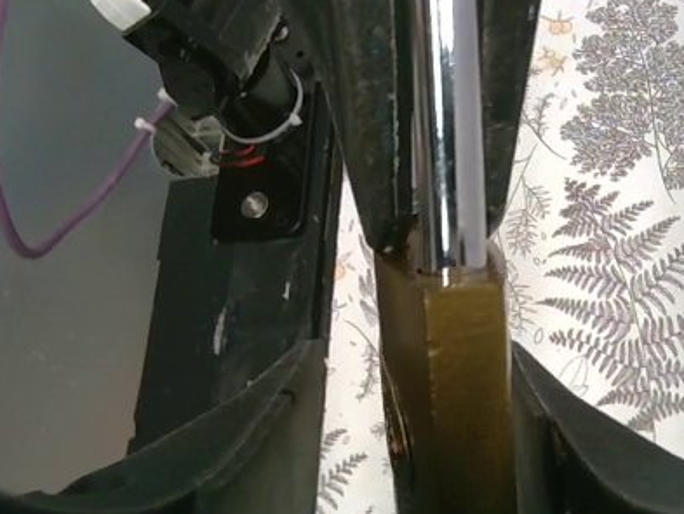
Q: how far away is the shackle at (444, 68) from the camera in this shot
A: 7.8 cm
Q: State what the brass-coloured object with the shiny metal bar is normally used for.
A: It is a padlock, normally used to lock things such as gates, lockers or boxes.
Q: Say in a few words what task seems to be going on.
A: Handling a padlock with a gripper
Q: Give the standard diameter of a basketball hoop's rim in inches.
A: 18 inches
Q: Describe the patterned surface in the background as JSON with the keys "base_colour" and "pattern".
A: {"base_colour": "white", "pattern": "ferns and other plants"}
